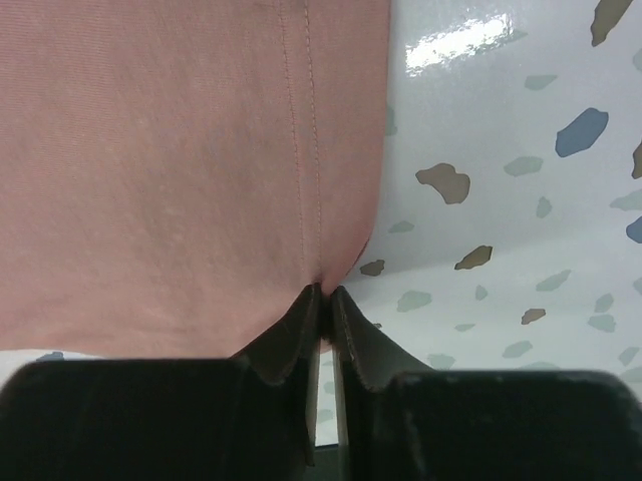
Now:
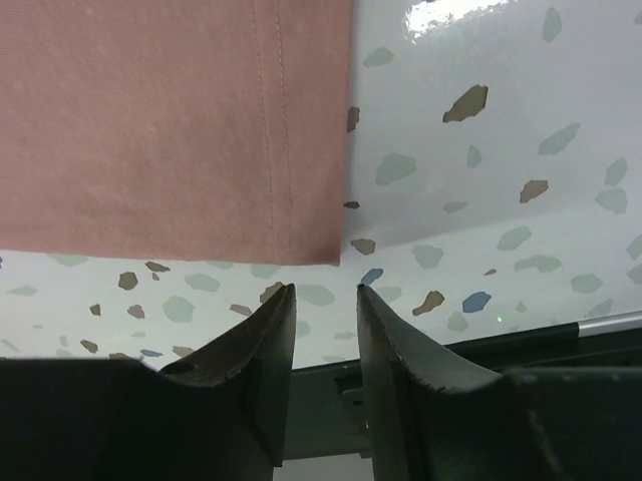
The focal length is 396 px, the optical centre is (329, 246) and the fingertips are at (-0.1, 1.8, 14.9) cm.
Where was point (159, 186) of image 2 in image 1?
[208, 307]
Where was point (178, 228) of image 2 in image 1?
[223, 338]
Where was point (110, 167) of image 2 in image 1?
[166, 295]
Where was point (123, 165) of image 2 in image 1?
[178, 292]
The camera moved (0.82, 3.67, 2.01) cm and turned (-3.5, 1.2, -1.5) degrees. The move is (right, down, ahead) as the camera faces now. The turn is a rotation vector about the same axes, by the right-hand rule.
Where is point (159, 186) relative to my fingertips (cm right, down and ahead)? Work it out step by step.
Same point in image 1: (208, 307)
Lens distortion: small
With the camera's turn undone = (208, 307) rotated by (3.5, -1.2, 1.5) degrees = (199, 279)
Parallax in y = 279 − 186 = 93 px
Pixels from centre = 279 − 246 = 33 px
Depth = (focal length × move down − pixels from centre × move ahead) / parallax = (396 × 3.67 − 33 × 2.01) / 93 = (1453.32 − 66.33) / 93 = 1386.99 / 93 = 14.9 cm
Right of the camera = (x − centre x) × depth / focal length = (159 − 329) × 14.9 / 396 = -6.4 cm
Down from the camera = (y − centre y) × depth / focal length = (186 − 246) × 14.9 / 396 = -2.3 cm
From the fingertips = (right, down, depth) − fingertips = (-6.4, -2.3, 14.9) − (-0.1, 1.8, 14.9) = (-6.3, -4.1, 0.0) cm
Between the fingers? no
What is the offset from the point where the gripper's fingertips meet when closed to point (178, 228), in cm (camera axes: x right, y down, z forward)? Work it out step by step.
Same point in image 1: (223, 338)
Lens distortion: small
With the camera's turn undone = (223, 338) rotated by (3.5, -1.2, 1.5) degrees = (213, 310)
Parallax in y = 310 − 228 = 82 px
Pixels from centre = 310 − 246 = 64 px
Depth = (focal length × move down − pixels from centre × move ahead) / parallax = (396 × 3.67 − 64 × 2.01) / 82 = (1453.32 − 128.64) / 82 = 1324.68 / 82 = 16.2 cm
Right of the camera = (x − centre x) × depth / focal length = (178 − 329) × 16.2 / 396 = -6.2 cm
Down from the camera = (y − centre y) × depth / focal length = (228 − 246) × 16.2 / 396 = -0.7 cm
From the fingertips = (right, down, depth) − fingertips = (-6.2, -0.7, 16.2) − (-0.1, 1.8, 14.9) = (-6.1, -2.5, 1.3) cm
Between the fingers? no
